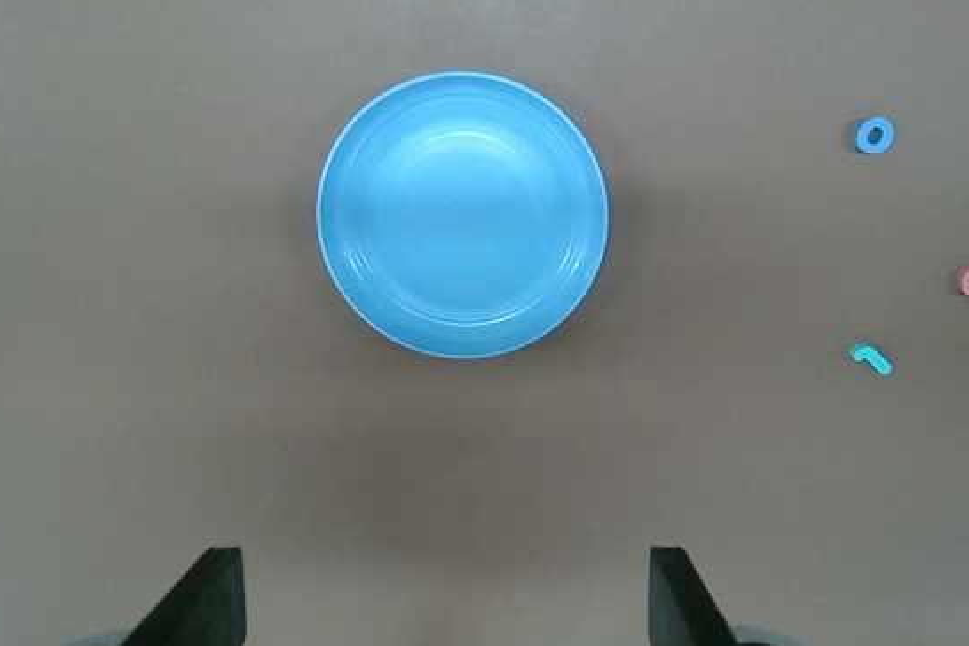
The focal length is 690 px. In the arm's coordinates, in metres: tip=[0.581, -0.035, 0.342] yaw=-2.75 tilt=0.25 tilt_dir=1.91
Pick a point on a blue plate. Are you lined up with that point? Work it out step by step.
Blue plate: pixel (460, 215)
Spot straight below the gripper: (482, 229)
Error right in the image ≈ -0.015 m
Error up in the image ≈ 0.011 m
Image right, in the arm's axes = (cos(yaw), sin(yaw)) = (cos(-2.75), sin(-2.75)) = (-0.924, -0.382)
Image up, in the arm's axes = (-sin(yaw), cos(yaw)) = (0.382, -0.924)
Move = error right × image right + error up × image up = -0.015 × (-0.924, -0.382) + 0.011 × (0.382, -0.924) = (0.018, -0.004) m
Target = tip + move = (0.581, -0.035) + (0.018, -0.004) = (0.599, -0.039) m
Length of the move = √(0.018² + (-0.004)²) = 0.018 m
Lined up (within 0.02 m)? 0.018 < 0.02, so yes
